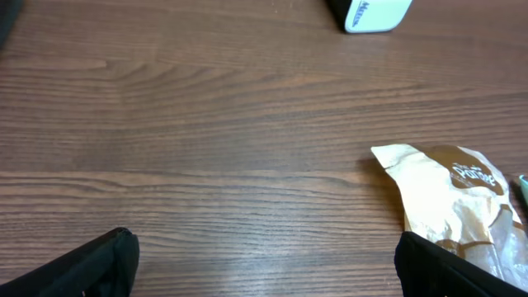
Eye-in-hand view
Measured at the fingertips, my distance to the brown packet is 199 millimeters.
